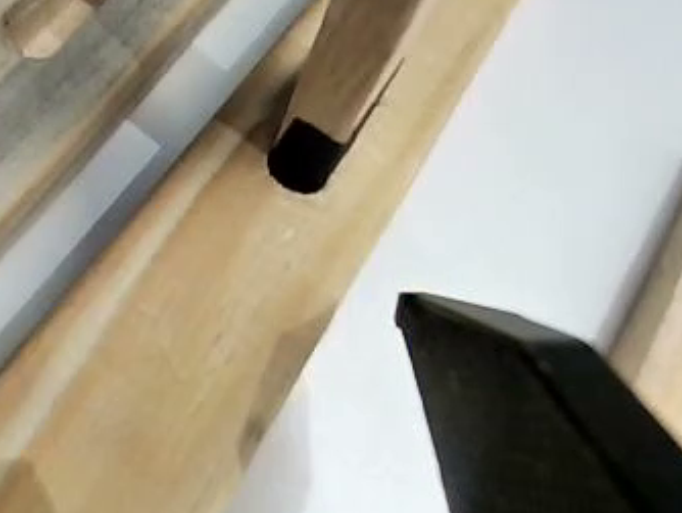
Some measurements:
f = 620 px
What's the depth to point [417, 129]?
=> 13.0cm
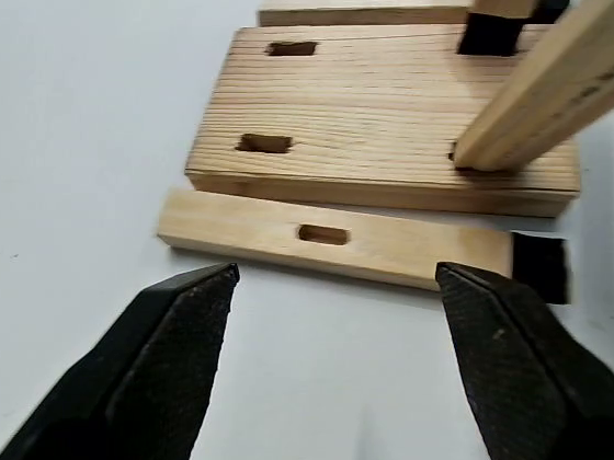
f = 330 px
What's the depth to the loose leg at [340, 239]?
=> 18.6cm
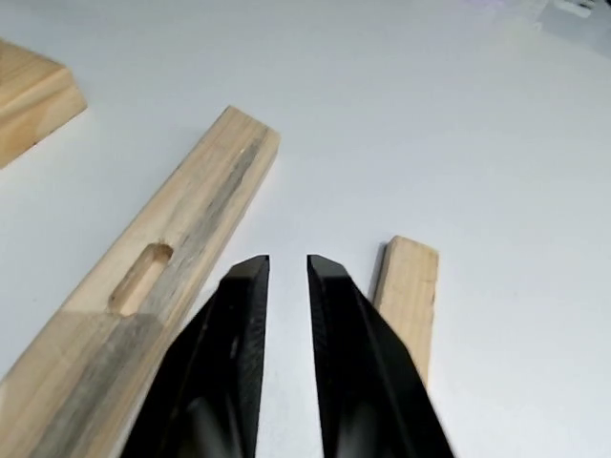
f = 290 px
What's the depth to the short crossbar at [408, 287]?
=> 13.4cm
